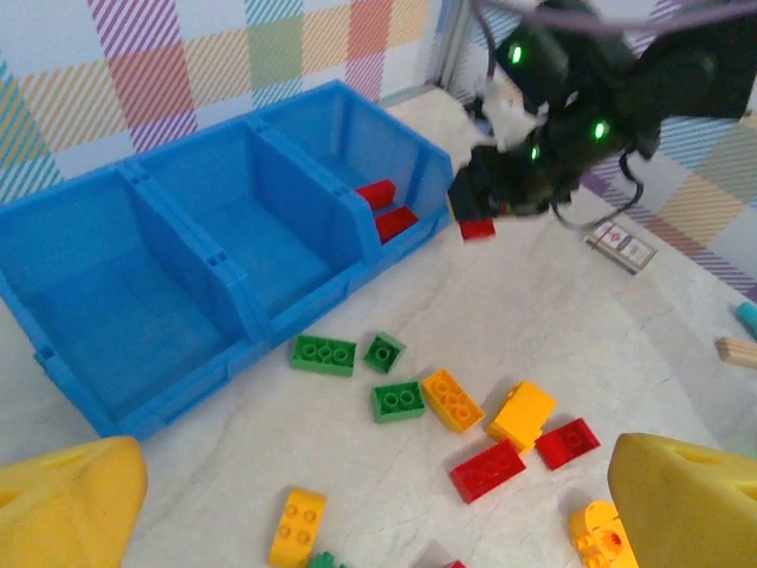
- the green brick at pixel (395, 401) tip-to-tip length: 2.0 inches.
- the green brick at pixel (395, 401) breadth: 1.3 inches.
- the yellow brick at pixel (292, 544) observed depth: 14.6 inches.
